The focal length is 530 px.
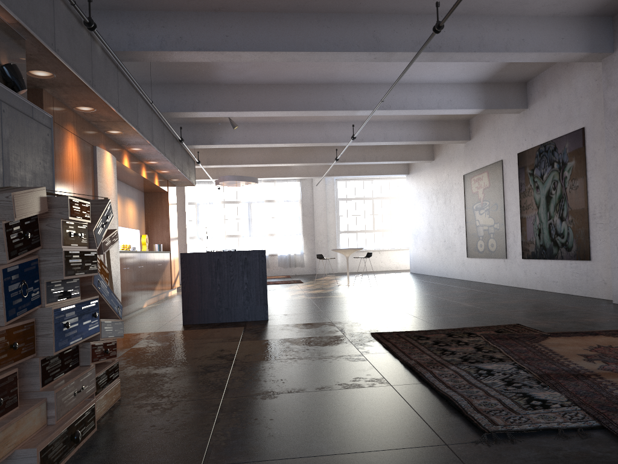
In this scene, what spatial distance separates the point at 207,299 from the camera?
720 centimetres

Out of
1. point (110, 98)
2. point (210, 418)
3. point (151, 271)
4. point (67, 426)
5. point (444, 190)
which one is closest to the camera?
point (67, 426)

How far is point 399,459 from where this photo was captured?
7.57ft

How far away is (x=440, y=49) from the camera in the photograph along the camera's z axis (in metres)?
7.06

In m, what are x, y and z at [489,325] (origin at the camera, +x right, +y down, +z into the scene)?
(1.77, 0.92, 6.00)

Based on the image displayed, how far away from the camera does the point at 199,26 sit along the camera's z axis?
264 inches

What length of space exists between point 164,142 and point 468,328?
21.3 ft

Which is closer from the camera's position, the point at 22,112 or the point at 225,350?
the point at 22,112

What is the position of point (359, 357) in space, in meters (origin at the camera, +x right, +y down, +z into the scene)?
(0.23, 0.96, 4.50)

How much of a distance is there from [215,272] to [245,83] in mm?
4023

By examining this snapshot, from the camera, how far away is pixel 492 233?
12.1 metres

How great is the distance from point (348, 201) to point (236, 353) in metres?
17.0

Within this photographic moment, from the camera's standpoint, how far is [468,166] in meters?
13.3

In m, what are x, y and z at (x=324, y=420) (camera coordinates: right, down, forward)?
(-0.04, 0.95, 2.87)

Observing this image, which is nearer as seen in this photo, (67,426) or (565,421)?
(67,426)

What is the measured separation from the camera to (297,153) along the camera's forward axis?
15.5m

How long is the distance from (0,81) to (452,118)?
10.7m

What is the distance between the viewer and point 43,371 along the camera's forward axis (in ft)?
8.24

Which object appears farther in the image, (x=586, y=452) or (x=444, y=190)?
(x=444, y=190)

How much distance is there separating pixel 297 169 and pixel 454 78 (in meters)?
9.23

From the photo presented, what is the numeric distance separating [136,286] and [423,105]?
6.11 metres

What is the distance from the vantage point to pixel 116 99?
653 cm

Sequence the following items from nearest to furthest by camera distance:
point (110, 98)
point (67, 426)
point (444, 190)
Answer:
point (67, 426) → point (110, 98) → point (444, 190)
